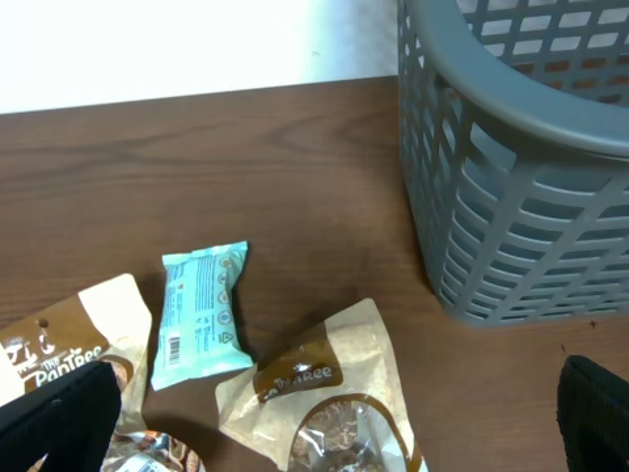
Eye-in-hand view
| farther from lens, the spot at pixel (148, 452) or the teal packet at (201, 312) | The teal packet at (201, 312) |
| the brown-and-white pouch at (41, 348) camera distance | 34.6 centimetres |
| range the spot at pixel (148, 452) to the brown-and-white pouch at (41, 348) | 12.8 centimetres |
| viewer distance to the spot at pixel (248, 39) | 52.8 centimetres |
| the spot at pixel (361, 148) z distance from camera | 51.1 centimetres |
